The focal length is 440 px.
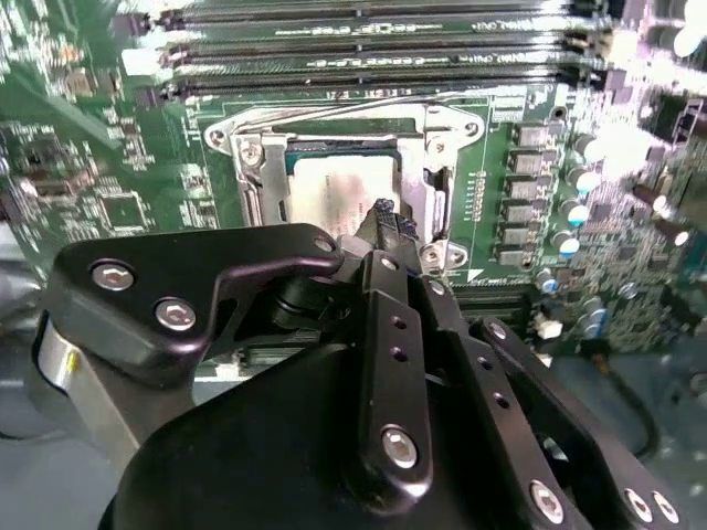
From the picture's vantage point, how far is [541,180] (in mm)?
172

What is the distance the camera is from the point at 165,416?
0.220 ft

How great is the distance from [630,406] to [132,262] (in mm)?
213

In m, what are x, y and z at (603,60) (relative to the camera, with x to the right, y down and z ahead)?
(0.079, -0.064, 0.136)

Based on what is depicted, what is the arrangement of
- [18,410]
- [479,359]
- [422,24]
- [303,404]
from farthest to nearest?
[18,410]
[422,24]
[479,359]
[303,404]

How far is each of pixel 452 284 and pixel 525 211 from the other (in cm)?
4.7

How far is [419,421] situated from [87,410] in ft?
0.174

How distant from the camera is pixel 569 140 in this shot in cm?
16.5

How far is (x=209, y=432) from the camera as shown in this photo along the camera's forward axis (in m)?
0.060

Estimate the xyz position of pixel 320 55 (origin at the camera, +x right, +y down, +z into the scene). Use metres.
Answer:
(-0.010, -0.069, 0.146)

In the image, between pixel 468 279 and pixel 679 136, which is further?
pixel 468 279

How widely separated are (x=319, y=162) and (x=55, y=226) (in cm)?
11.8

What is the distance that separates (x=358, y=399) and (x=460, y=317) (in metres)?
0.053

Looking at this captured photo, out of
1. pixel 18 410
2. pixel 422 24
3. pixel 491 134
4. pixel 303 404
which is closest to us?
pixel 303 404

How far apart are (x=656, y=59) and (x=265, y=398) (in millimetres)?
170

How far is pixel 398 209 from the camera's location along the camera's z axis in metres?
0.171

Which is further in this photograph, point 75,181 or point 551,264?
point 551,264

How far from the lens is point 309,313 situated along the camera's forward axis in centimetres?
10.9

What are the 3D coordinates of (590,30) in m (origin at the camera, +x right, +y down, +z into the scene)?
(0.076, -0.074, 0.138)

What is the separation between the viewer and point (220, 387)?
0.707 feet

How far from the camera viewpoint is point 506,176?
0.172m

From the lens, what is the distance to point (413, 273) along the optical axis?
127mm

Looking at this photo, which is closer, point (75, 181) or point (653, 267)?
point (75, 181)
